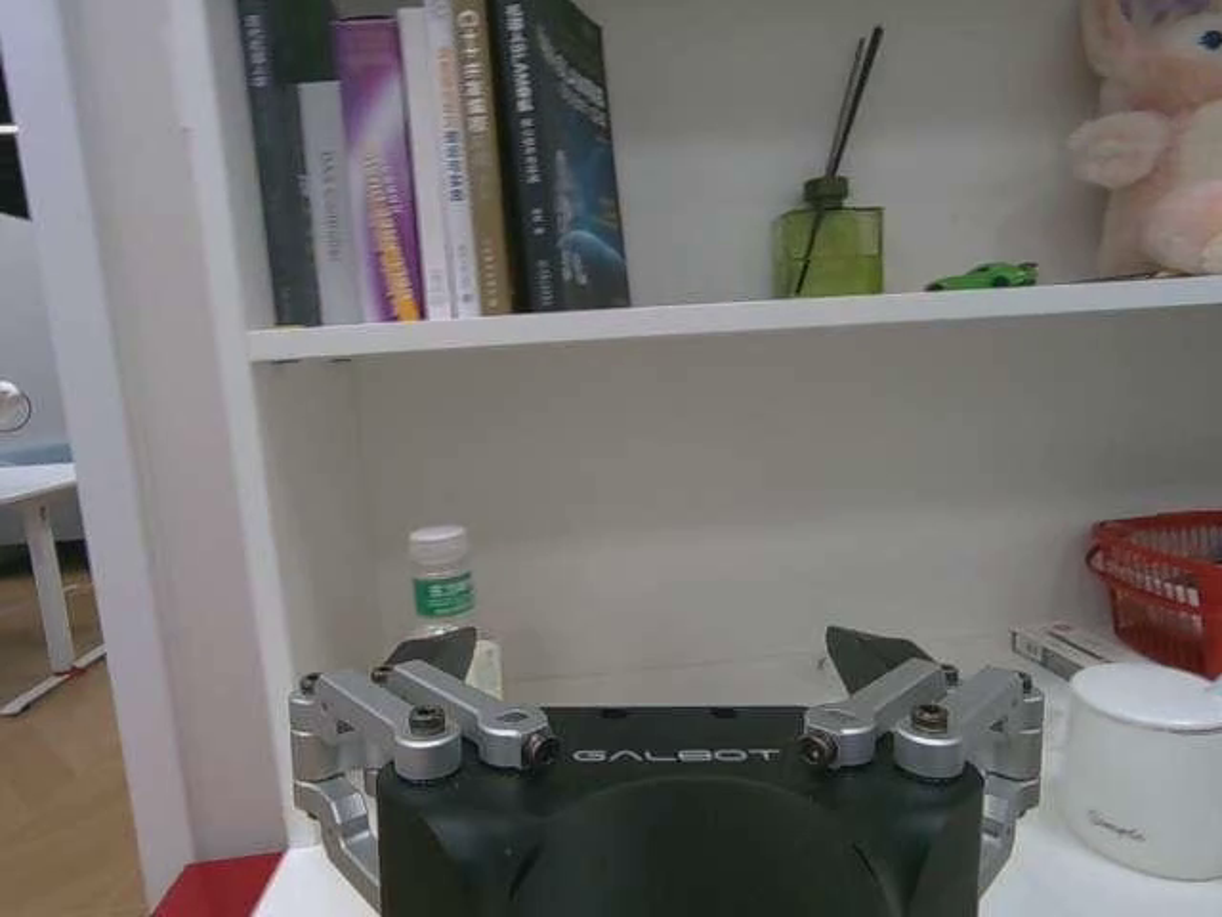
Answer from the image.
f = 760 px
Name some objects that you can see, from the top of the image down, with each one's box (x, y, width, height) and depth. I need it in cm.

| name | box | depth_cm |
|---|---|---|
| pink plush toy | [1069, 0, 153, 277] | 62.4 |
| book | [453, 0, 61, 315] | 47.6 |
| book | [495, 0, 135, 311] | 54.0 |
| book | [237, 0, 84, 325] | 47.6 |
| book | [424, 0, 57, 317] | 50.2 |
| book | [397, 8, 57, 311] | 49.6 |
| book | [332, 17, 90, 304] | 49.7 |
| book | [298, 80, 65, 245] | 50.9 |
| green glass diffuser bottle | [773, 176, 111, 122] | 67.8 |
| green toy car | [926, 262, 113, 28] | 55.4 |
| white table | [0, 464, 105, 252] | 263.4 |
| red plastic basket | [1088, 512, 134, 166] | 66.6 |
| book | [1010, 621, 138, 59] | 69.5 |
| white table | [256, 634, 966, 283] | 44.1 |
| white ceramic mug | [1060, 663, 162, 218] | 42.9 |

